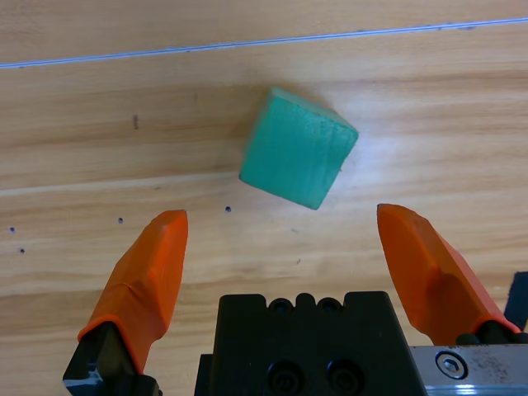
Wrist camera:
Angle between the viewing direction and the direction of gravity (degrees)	25
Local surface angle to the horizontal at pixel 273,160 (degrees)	0
